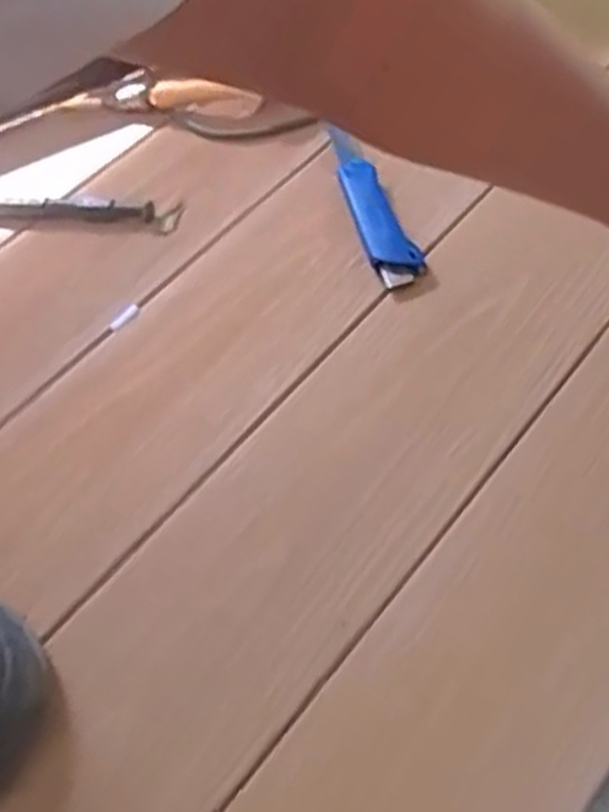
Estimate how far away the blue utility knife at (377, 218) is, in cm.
70.2
